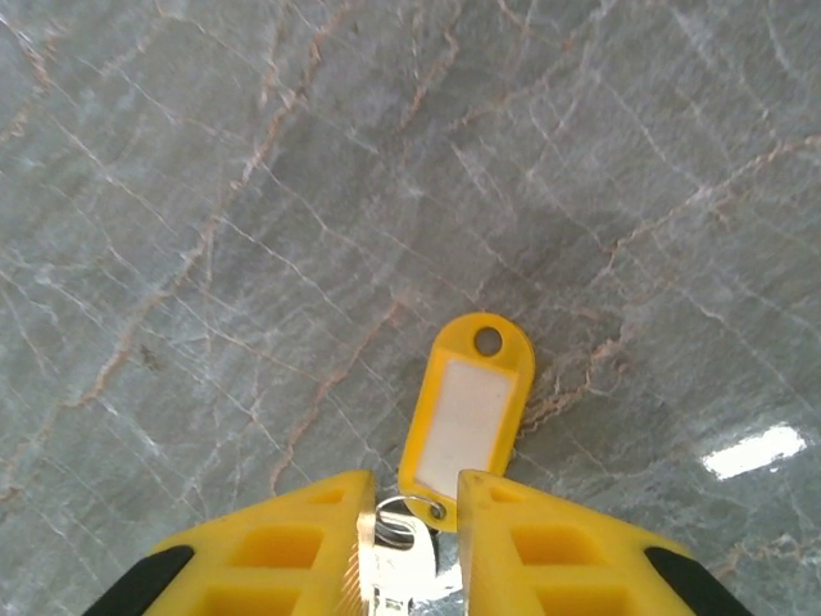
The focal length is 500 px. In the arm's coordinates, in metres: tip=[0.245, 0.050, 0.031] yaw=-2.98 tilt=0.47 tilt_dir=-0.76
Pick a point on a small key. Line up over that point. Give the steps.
Small key: pixel (388, 552)
Where the gripper would land: (439, 459)
Gap right in the picture ≈ -0.012 m
Gap up in the picture ≈ -0.024 m
Picture right, in the arm's axes = (cos(yaw), sin(yaw)) = (cos(-2.98), sin(-2.98)) = (-0.987, -0.161)
Picture up, in the arm's axes = (-sin(yaw), cos(yaw)) = (0.161, -0.987)
Move = gap right * picture right + gap up * picture up = -0.012 * (-0.987, -0.161) + (-0.024) * (0.161, -0.987) = (0.008, 0.026) m
Target = tip + move = (0.245, 0.050) + (0.008, 0.026) = (0.253, 0.076) m
Distance to move = sqrt(0.008^2 + 0.026^2) = 0.027 m
Lined up to begin with (within 0.02 m)? 0.027 >= 0.02, so no
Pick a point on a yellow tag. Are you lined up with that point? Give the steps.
Yellow tag: pixel (468, 411)
Where the gripper would land: (439, 459)
Gap right in the picture ≈ 0.007 m
Gap up in the picture ≈ 0.011 m
Picture right, in the arm's axes = (cos(yaw), sin(yaw)) = (cos(-2.98), sin(-2.98)) = (-0.987, -0.161)
Picture up, in the arm's axes = (-sin(yaw), cos(yaw)) = (0.161, -0.987)
Move = gap right * picture right + gap up * picture up = 0.007 * (-0.987, -0.161) + 0.011 * (0.161, -0.987) = (-0.005, -0.012) m
Target = tip + move = (0.245, 0.050) + (-0.005, -0.012) = (0.240, 0.038) m
Distance to move = sqrt((-0.005)^2 + (-0.012)^2) = 0.013 m
Lined up (within 0.02 m)? 0.013 < 0.02, so yes
